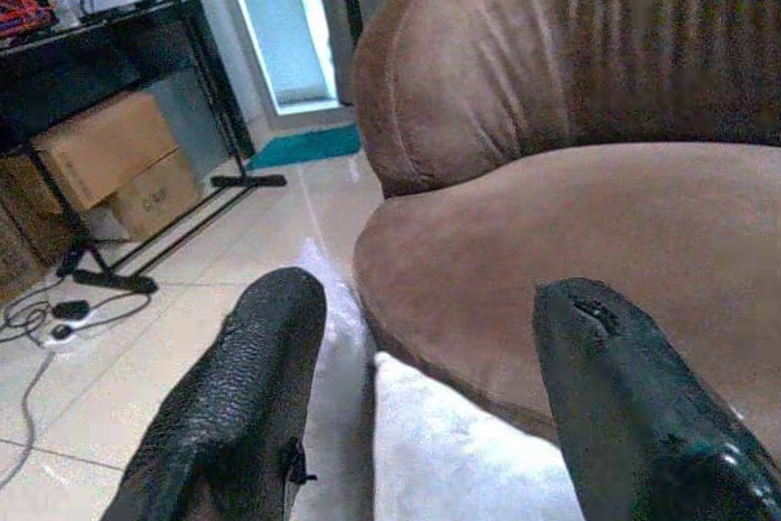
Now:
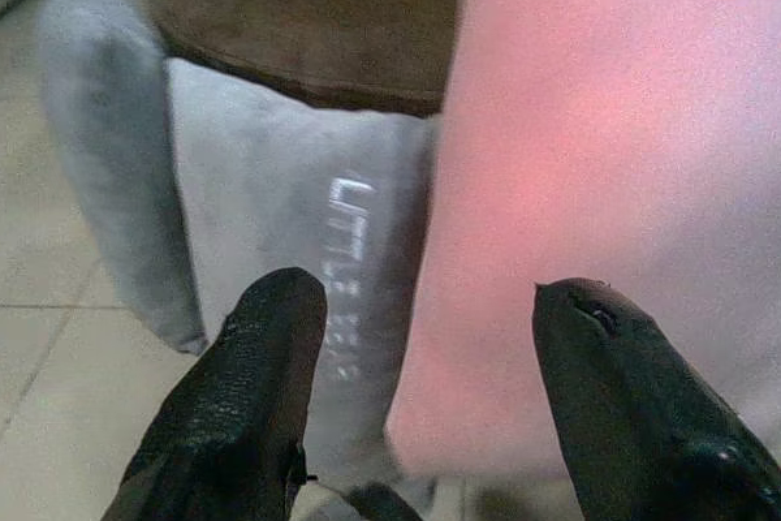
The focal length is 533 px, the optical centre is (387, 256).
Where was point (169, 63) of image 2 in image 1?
[377, 356]
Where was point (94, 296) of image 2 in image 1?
hidden
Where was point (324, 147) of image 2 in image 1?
[512, 488]
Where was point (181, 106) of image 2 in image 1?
[388, 405]
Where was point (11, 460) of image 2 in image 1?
out of view
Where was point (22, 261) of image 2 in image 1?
hidden
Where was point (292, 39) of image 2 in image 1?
[481, 358]
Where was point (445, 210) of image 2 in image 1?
out of view
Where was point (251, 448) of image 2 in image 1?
on the gripper
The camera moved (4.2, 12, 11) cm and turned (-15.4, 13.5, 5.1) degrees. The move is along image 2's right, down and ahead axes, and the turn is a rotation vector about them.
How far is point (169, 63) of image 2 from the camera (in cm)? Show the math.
Same point in image 1: (377, 356)
Lens distortion: small
Without the rotation = (377, 356) rotated by (15.4, -13.5, -5.1) degrees = (252, 218)
Shift in y = 218 - 63 = 155 px
Pixels from centre = 218 - 256 = -38 px
Depth = (focal length * move down - pixels from centre * move ahead) / shift = (533 * 12 - (-38) * 11) / 155 = (6396 - (-418)) / 155 = 6814 / 155 = 44.0 cm
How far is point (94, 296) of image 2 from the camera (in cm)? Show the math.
Same point in image 1: hidden, so can't triangulate
Depth ~ 80.6 cm
